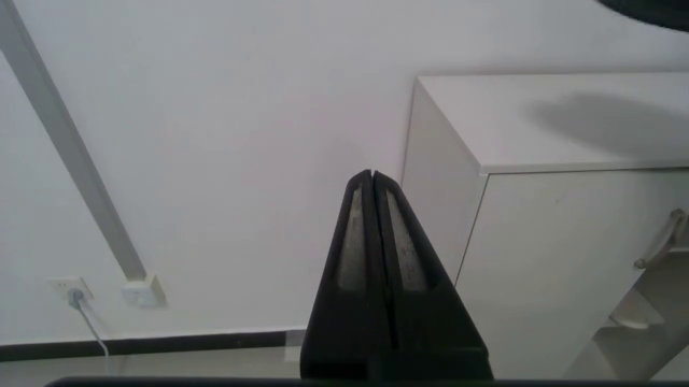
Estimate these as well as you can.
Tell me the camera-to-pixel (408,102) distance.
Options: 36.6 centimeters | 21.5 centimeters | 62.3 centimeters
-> 62.3 centimeters
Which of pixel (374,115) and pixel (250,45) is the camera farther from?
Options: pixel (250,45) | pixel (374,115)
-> pixel (374,115)
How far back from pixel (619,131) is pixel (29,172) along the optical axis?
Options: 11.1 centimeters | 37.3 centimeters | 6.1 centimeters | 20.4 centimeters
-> 20.4 centimeters
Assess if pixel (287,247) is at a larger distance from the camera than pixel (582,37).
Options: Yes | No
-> Yes
